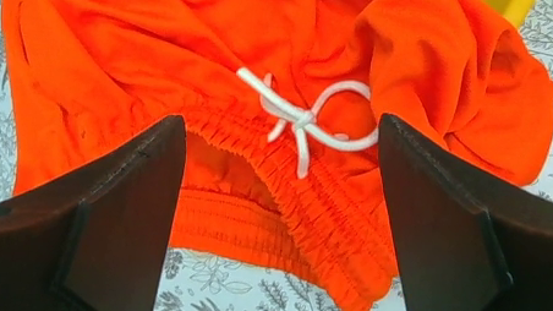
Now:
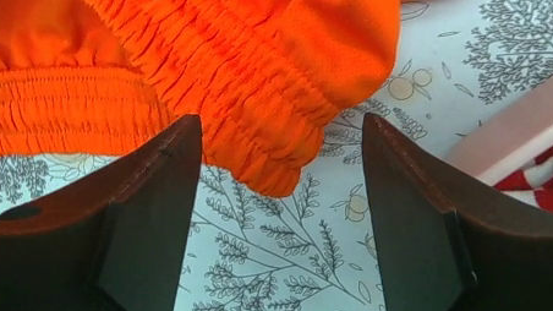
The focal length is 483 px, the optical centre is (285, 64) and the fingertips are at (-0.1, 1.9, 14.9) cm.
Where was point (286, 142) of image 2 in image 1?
[371, 287]
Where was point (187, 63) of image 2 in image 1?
[314, 223]
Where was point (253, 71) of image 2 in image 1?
[355, 236]
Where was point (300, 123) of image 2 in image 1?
[381, 276]
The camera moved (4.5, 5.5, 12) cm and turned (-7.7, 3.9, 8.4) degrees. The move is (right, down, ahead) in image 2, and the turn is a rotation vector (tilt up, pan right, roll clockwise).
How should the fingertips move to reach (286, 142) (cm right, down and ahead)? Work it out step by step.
Match in image 1: (371, 287)
Lens distortion: small
Without the rotation = (371, 287) rotated by (7.7, -3.9, -8.4) degrees = (359, 199)
Parallax in x = 359 - 286 = 73 px
Pixels from centre = 359 - 285 = 74 px
Depth = (focal length * move right - pixels from centre * move ahead) / parallax = (483 * 4.5 - 74 * 12) / 73 = (2173.5 - 888) / 73 = 1285.5 / 73 = 17.6 cm
Right of the camera = (x - centre x) * depth / focal length = (286 - 285) * 17.6 / 483 = 0.0 cm
Down from the camera = (y - centre y) * depth / focal length = (142 - 64) * 17.6 / 483 = 2.8 cm
Offset = (right, down, depth) - fingertips = (0.0, 2.8, 17.6) - (-0.1, 1.9, 14.9) = (0.1, 0.9, 2.7) cm
Would the fingertips close on that exact spot? no
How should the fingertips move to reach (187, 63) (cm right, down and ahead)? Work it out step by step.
Match in image 1: (314, 223)
Lens distortion: small
Without the rotation = (314, 223) rotated by (7.7, -3.9, -8.4) degrees = (298, 150)
Parallax in x = 298 - 187 = 111 px
Pixels from centre = 298 - 285 = 13 px
Depth = (focal length * move right - pixels from centre * move ahead) / parallax = (483 * 4.5 - 13 * 12) / 111 = (2173.5 - 156) / 111 = 2017.5 / 111 = 18.2 cm
Right of the camera = (x - centre x) * depth / focal length = (187 - 285) * 18.2 / 483 = -3.7 cm
Down from the camera = (y - centre y) * depth / focal length = (63 - 64) * 18.2 / 483 = 0.0 cm
Offset = (right, down, depth) - fingertips = (-3.7, 0.0, 18.2) - (-0.1, 1.9, 14.9) = (-3.6, -1.9, 3.3) cm
Would the fingertips close on that exact spot? no
